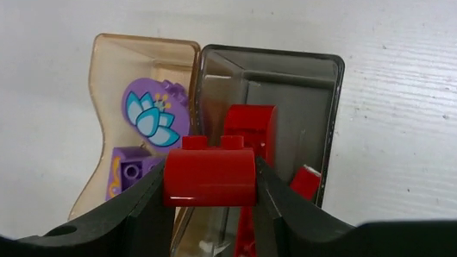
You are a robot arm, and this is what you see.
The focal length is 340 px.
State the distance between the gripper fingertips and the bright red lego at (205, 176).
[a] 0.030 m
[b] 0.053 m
[a]
